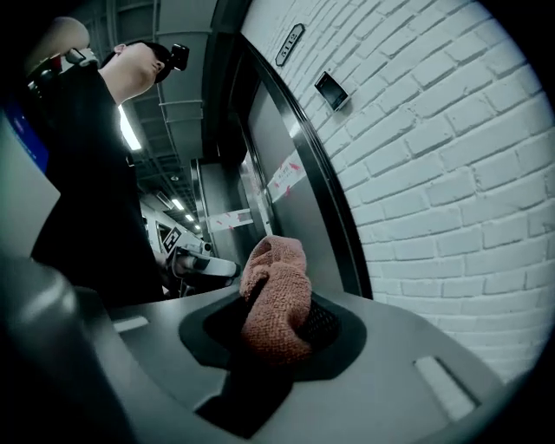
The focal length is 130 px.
How far off is the spot at pixel (197, 168) from whoever took this picture? Answer in cm.
206.2cm.

How much distance separates the camera from the spot at pixel (256, 174)? Answer in cm.
139.5cm.

How far away does the spot at pixel (190, 239) sit from the point where this was shot? Answer in cm.
24.7cm.

